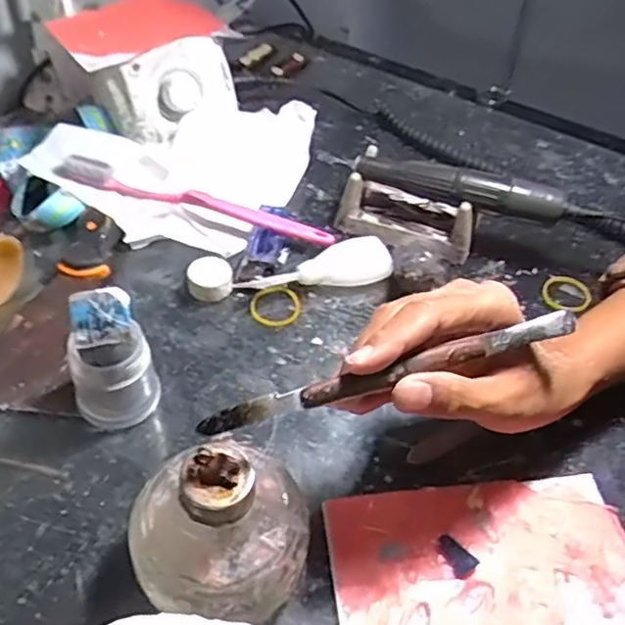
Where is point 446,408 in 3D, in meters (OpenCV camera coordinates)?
(0.054, 0.039, 0.248)

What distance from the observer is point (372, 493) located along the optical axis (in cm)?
31.4

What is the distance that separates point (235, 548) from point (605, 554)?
182 millimetres

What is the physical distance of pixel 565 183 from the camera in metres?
0.518

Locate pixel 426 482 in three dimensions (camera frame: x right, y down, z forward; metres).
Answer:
(0.060, 0.089, 0.319)

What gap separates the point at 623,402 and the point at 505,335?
0.142 m

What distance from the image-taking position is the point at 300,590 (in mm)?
280

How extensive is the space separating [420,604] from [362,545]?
3.7cm

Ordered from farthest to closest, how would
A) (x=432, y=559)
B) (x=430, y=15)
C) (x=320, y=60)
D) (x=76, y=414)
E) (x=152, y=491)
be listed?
(x=430, y=15), (x=320, y=60), (x=76, y=414), (x=432, y=559), (x=152, y=491)

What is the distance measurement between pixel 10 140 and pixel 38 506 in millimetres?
323

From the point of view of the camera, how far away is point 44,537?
29.1 centimetres

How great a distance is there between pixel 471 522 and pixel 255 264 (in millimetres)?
210

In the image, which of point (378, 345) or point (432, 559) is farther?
point (432, 559)

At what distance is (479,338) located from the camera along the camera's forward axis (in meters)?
0.263

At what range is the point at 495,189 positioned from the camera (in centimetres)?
41.4

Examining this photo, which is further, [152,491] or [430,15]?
[430,15]

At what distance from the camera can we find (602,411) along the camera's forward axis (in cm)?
35.4

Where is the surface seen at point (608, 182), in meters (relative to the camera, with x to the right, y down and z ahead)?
(0.255, -0.112, 0.523)

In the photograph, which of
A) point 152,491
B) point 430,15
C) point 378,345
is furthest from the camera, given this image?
point 430,15

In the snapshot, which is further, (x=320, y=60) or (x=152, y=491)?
(x=320, y=60)

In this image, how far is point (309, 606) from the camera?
0.275 meters

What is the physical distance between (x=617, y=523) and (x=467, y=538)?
0.257 ft

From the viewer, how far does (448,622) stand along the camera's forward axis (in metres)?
0.272
